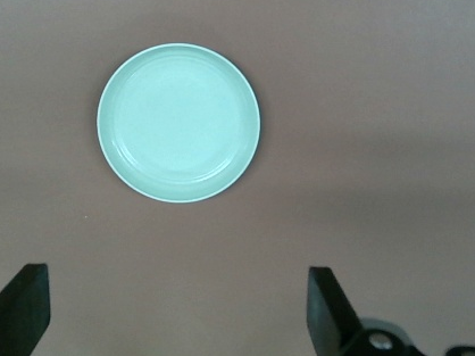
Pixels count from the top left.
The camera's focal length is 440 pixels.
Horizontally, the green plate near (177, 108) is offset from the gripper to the left.
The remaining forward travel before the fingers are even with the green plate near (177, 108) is 396 millimeters.
